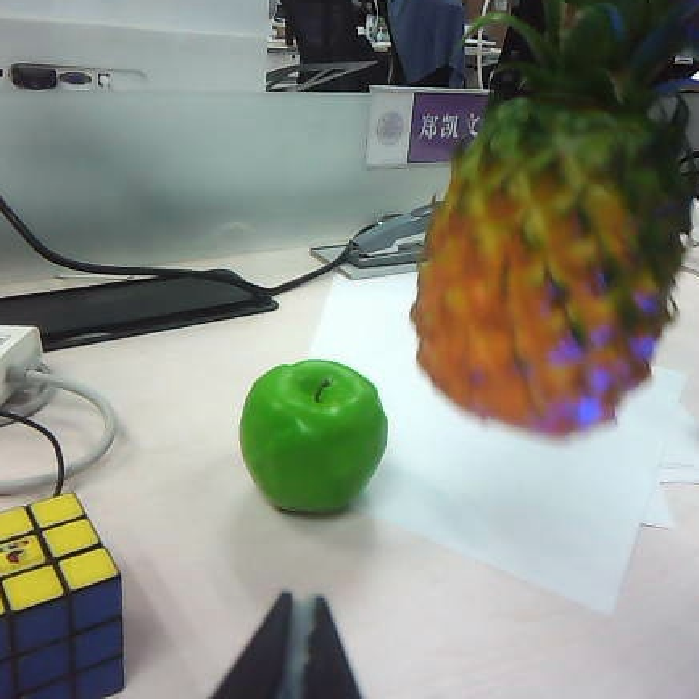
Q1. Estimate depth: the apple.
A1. 364 millimeters

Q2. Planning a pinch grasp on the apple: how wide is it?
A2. 75 millimeters

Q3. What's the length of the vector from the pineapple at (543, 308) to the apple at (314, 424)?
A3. 149 millimeters

